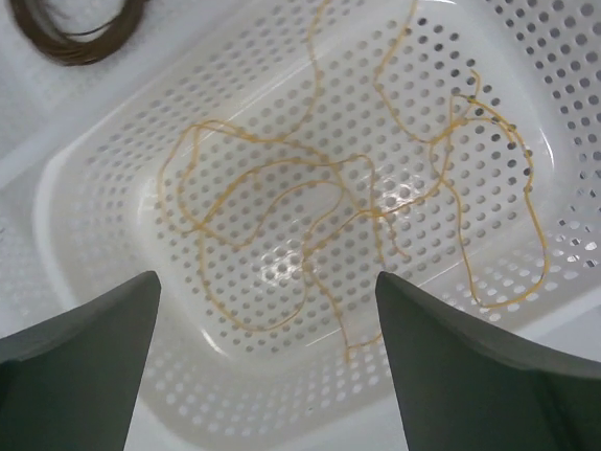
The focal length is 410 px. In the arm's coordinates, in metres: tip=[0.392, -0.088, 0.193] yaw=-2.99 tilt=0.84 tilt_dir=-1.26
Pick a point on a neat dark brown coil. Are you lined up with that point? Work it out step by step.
Neat dark brown coil: pixel (30, 8)
Spot straight below the gripper: (304, 249)
Error right in the picture ~ -0.219 m
Error up in the picture ~ 0.191 m
Picture right, in the arm's axes = (cos(yaw), sin(yaw)) = (cos(-2.99), sin(-2.99)) = (-0.989, -0.151)
Picture up, in the arm's axes = (-sin(yaw), cos(yaw)) = (0.151, -0.989)
Move = error right * picture right + error up * picture up = -0.219 * (-0.989, -0.151) + 0.191 * (0.151, -0.989) = (0.245, -0.156) m
Goal = tip + move = (0.392, -0.088) + (0.245, -0.156) = (0.637, -0.244) m
Distance to move = sqrt(0.245**2 + (-0.156)**2) = 0.290 m
Lined up (within 0.02 m)? 0.290 >= 0.02, so no
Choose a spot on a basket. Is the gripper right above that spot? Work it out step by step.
Basket: pixel (235, 390)
Spot straight below the gripper: (304, 249)
Error right in the picture ~ -0.052 m
Error up in the picture ~ -0.110 m
Picture right, in the arm's axes = (cos(yaw), sin(yaw)) = (cos(-2.99), sin(-2.99)) = (-0.989, -0.151)
Picture up, in the arm's axes = (-sin(yaw), cos(yaw)) = (0.151, -0.989)
Move = error right * picture right + error up * picture up = -0.052 * (-0.989, -0.151) + (-0.110) * (0.151, -0.989) = (0.035, 0.117) m
Goal = tip + move = (0.392, -0.088) + (0.035, 0.117) = (0.427, 0.029) m
Distance to move = sqrt(0.035**2 + 0.117**2) = 0.122 m
Lined up (within 0.02 m)? 0.122 >= 0.02, so no
